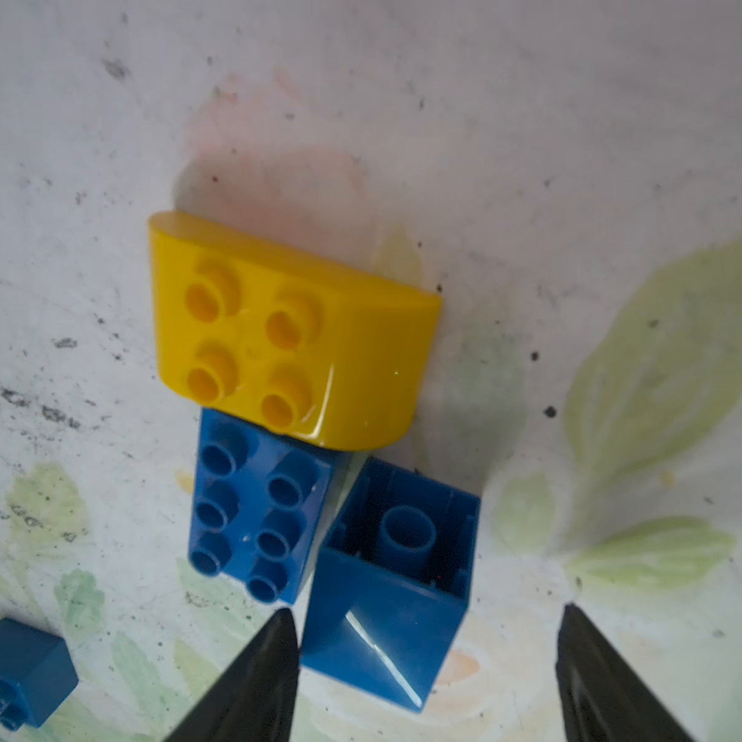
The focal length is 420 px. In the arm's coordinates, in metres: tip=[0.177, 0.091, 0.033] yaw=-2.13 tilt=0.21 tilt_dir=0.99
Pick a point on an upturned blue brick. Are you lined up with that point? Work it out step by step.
Upturned blue brick: pixel (391, 578)
Spot straight below the gripper: (431, 622)
Offset right in the picture ≈ -0.008 m
Offset up in the picture ≈ 0.018 m
Picture right, in the arm's axes = (cos(yaw), sin(yaw)) = (cos(-2.13), sin(-2.13)) = (-0.531, -0.848)
Picture up, in the arm's axes = (-sin(yaw), cos(yaw)) = (0.848, -0.531)
Move = offset right * picture right + offset up * picture up = -0.008 * (-0.531, -0.848) + 0.018 * (0.848, -0.531) = (0.020, -0.003) m
Goal = tip + move = (0.177, 0.091) + (0.020, -0.003) = (0.197, 0.088) m
Length of the move = sqrt(0.020^2 + (-0.003)^2) = 0.02022 m
Lined up (within 0.02 m)? 0.02022 >= 0.02, so no
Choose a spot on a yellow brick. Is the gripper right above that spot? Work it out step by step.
Yellow brick: pixel (295, 328)
Spot straight below the gripper: (431, 622)
Offset right in the picture ≈ -0.028 m
Offset up in the picture ≈ 0.062 m
Picture right, in the arm's axes = (cos(yaw), sin(yaw)) = (cos(-2.13), sin(-2.13)) = (-0.531, -0.848)
Picture up, in the arm's axes = (-sin(yaw), cos(yaw)) = (0.848, -0.531)
Move = offset right * picture right + offset up * picture up = -0.028 * (-0.531, -0.848) + 0.062 * (0.848, -0.531) = (0.067, -0.009) m
Goal = tip + move = (0.177, 0.091) + (0.067, -0.009) = (0.244, 0.082) m
Length of the move = sqrt(0.067^2 + (-0.009)^2) = 0.068 m
Lined up (within 0.02 m)? 0.068 >= 0.02, so no
